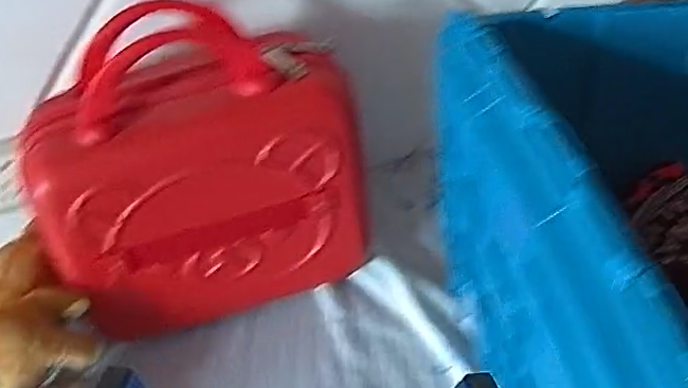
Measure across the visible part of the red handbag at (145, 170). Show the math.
True size ≈ 28.5 cm
Edge pixels: (24, 208), (354, 106)
Size in pixels = sqrt((354 - 24)^2 + (208 - 106)^2) = 345 px
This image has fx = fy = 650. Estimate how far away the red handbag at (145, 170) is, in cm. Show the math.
Depth = focal length * true size / size in pixels = 650 * 28.5 / 345 = 53.7 cm
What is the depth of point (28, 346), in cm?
50.6
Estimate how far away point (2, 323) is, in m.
0.51
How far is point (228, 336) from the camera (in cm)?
62.7
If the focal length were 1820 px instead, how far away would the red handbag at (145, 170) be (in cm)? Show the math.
Depth = focal length * true size / size in pixels = 1820 * 28.5 / 345 = 150.3 cm
